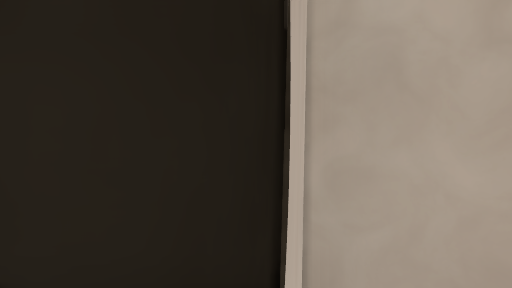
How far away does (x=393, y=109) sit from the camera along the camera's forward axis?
1.079 m

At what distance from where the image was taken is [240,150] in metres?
0.375

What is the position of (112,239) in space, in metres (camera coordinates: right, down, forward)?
(-0.078, 0.052, 0.126)

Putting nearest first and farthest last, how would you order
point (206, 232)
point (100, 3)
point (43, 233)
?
1. point (43, 233)
2. point (100, 3)
3. point (206, 232)

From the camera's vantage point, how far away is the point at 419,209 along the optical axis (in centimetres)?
100.8

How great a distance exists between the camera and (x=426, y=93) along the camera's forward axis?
105.9 cm

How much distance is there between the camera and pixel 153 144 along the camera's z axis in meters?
0.159

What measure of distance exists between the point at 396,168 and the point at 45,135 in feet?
3.931

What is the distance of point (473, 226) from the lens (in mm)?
961

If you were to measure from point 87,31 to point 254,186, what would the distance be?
0.409 meters

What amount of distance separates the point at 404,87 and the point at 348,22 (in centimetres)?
42.6

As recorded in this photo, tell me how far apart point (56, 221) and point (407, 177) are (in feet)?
3.967

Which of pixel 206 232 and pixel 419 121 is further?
pixel 419 121

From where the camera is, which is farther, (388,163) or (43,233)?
(388,163)

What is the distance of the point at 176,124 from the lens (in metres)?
0.187

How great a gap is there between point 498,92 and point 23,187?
1476 millimetres

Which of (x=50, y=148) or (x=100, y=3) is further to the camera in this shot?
(x=100, y=3)

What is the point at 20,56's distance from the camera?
0.276ft

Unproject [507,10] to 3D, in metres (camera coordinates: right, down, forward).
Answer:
(1.120, -0.595, 1.034)

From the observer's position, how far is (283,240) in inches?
43.54

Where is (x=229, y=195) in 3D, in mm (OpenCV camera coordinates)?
(-37, 72, 323)

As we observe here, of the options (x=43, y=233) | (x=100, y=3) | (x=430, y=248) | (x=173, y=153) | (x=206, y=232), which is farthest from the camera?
(x=430, y=248)

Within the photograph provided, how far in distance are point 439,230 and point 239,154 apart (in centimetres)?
107.0
